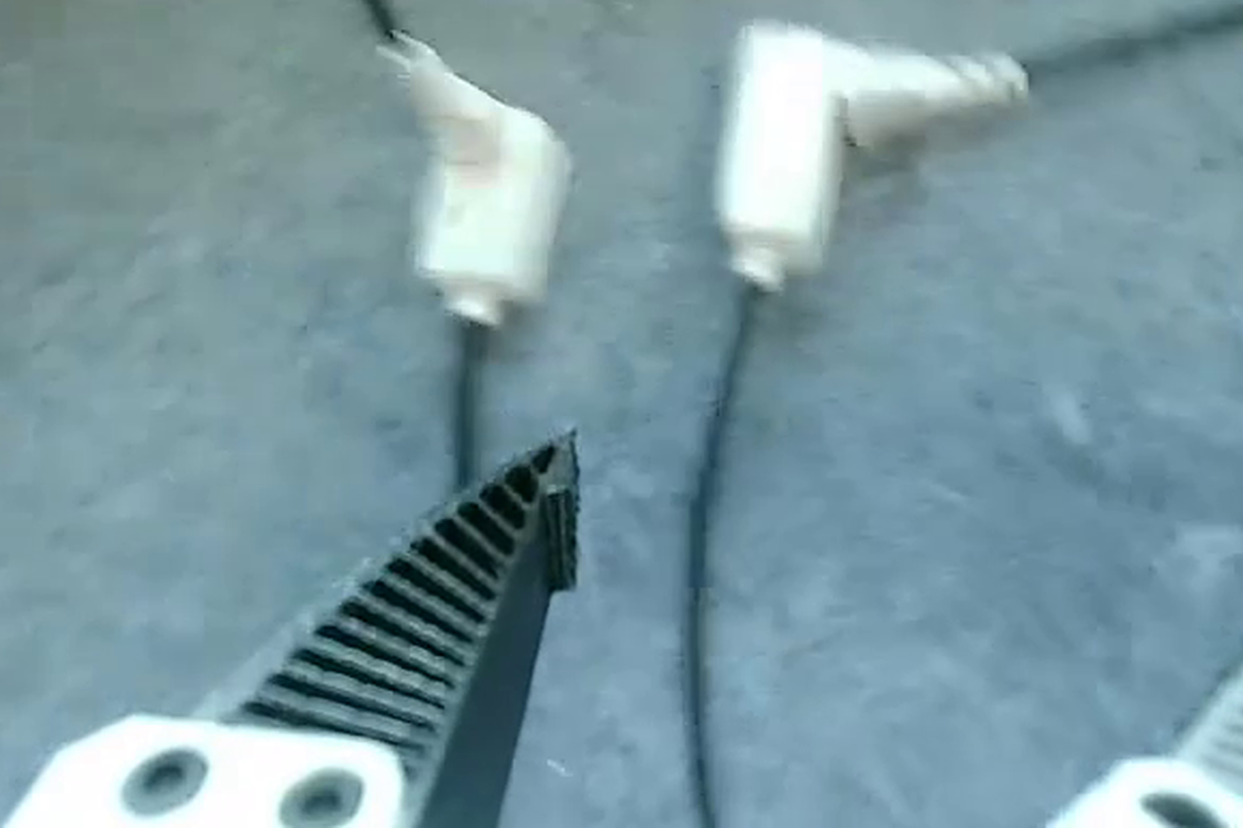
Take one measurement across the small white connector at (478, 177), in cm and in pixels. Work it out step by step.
True span ≈ 4.0 cm
Edge pixels: (427, 185), (569, 164)
Span in pixels = √((569 − 427)² + (185 − 164)²) = 144 px
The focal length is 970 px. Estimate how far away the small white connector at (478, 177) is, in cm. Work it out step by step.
Depth = focal length × true span / span in pixels = 970 × 4.0 / 144 = 26.9 cm
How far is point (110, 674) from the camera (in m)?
0.276
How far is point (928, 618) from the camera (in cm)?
19.8
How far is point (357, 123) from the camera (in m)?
0.304
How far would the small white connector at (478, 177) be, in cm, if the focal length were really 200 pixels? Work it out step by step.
Depth = focal length × true span / span in pixels = 200 × 4.0 / 144 = 5.6 cm
